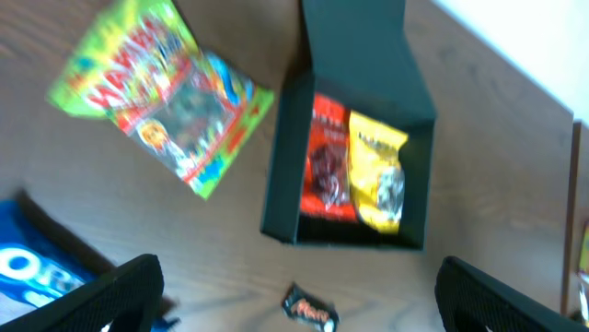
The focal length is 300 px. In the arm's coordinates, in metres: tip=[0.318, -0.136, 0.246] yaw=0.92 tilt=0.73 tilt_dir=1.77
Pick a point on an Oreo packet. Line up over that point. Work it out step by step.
Oreo packet: at (43, 273)
Spot straight below the gripper: (173, 211)
Offset right in the image ~ -0.099 m
Offset up in the image ~ -0.043 m
Image right, in the arm's axes = (cos(yaw), sin(yaw)) = (cos(0.92), sin(0.92)) = (0.606, 0.796)
Image up, in the arm's axes = (-sin(yaw), cos(yaw)) = (-0.796, 0.606)
Move = offset right * image right + offset up * image up = -0.099 * (0.606, 0.796) + (-0.043) * (-0.796, 0.606) = (-0.026, -0.105) m
Goal = tip + move = (0.318, -0.136) + (-0.026, -0.105) = (0.292, -0.241) m
Distance to move = sqrt((-0.026)**2 + (-0.105)**2) = 0.108 m
Lined up already (within 0.02 m)? 0.108 >= 0.02, so no
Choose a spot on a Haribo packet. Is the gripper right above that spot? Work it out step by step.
Haribo packet: at (142, 79)
Spot straight below the gripper: (173, 211)
Offset right in the image ~ -0.037 m
Offset up in the image ~ 0.123 m
Image right, in the arm's axes = (cos(yaw), sin(yaw)) = (cos(0.92), sin(0.92)) = (0.606, 0.796)
Image up, in the arm's axes = (-sin(yaw), cos(yaw)) = (-0.796, 0.606)
Move = offset right * image right + offset up * image up = -0.037 * (0.606, 0.796) + 0.123 * (-0.796, 0.606) = (-0.120, 0.045) m
Goal = tip + move = (0.318, -0.136) + (-0.120, 0.045) = (0.198, -0.091) m
Distance to move = sqrt((-0.120)**2 + 0.045**2) = 0.128 m
Lined up (within 0.02 m)? 0.128 >= 0.02, so no
